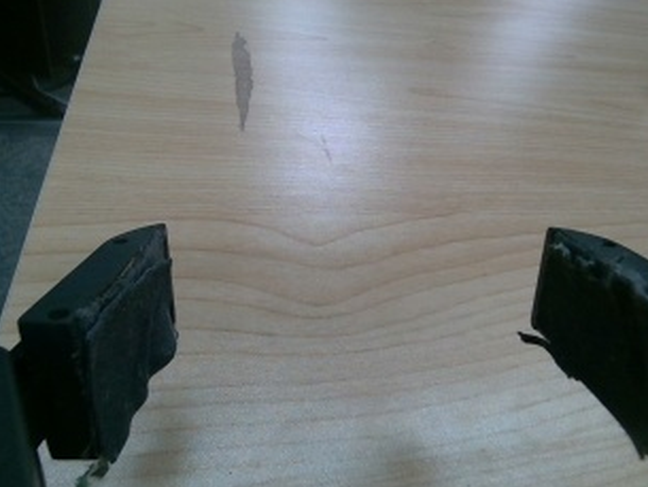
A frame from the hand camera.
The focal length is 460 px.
Query: Based on this photo, what's the distance between the point at (x=111, y=264) and the point at (x=330, y=15)?
1: 26cm 2: 47cm 3: 15cm 4: 8cm
Result: 1
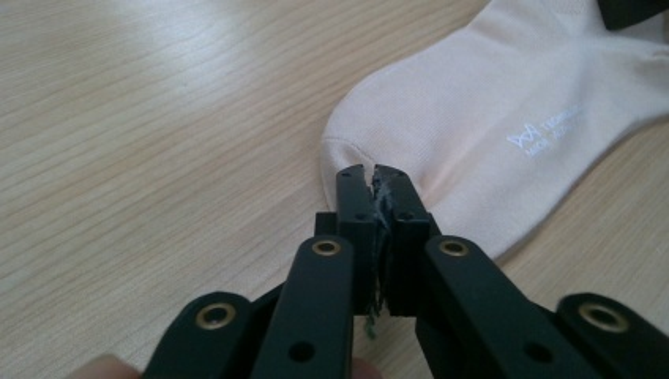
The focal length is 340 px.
Query: Based on this photo, what's the distance between the point at (x=49, y=259) and the point at (x=267, y=169)?
1: 1cm 2: 2cm 3: 4cm 4: 7cm
Result: 4
